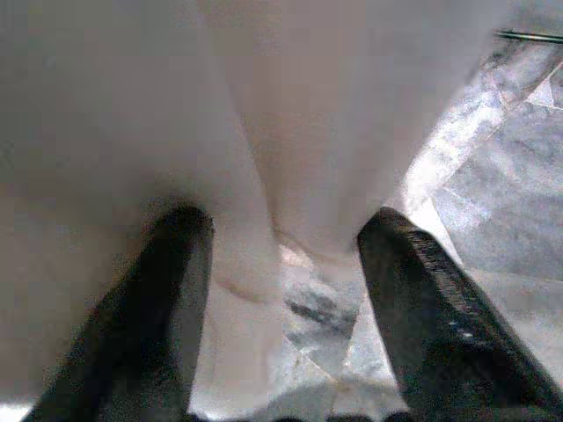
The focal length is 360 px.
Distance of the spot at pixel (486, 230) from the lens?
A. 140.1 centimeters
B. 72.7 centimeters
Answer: B.
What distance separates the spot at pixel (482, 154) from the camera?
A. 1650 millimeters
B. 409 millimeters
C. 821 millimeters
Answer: C.
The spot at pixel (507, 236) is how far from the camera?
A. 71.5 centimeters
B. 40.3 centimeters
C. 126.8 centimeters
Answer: A.
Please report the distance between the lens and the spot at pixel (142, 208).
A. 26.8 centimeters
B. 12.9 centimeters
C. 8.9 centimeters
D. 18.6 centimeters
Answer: C.
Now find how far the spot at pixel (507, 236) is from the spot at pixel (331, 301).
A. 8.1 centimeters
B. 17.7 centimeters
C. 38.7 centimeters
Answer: C.
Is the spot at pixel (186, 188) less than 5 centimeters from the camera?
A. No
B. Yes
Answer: A.
